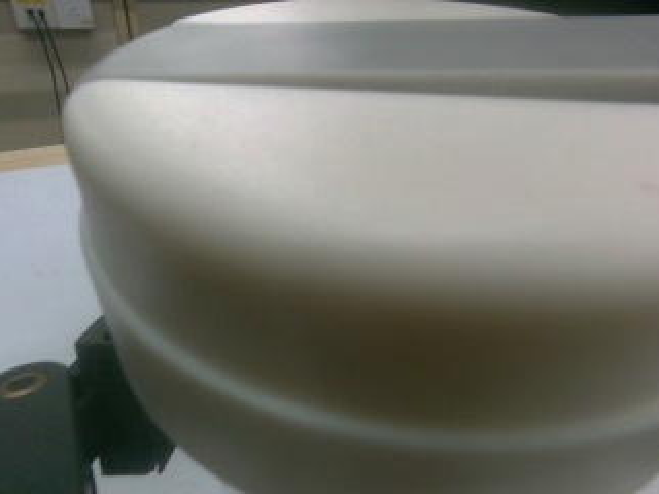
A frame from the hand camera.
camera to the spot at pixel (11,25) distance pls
43.3 inches.
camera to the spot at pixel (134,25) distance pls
49.9 inches.
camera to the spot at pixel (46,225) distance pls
10.6 inches.
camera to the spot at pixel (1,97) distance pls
45.6 inches.
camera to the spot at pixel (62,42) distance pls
46.5 inches.
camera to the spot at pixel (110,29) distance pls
48.7 inches.
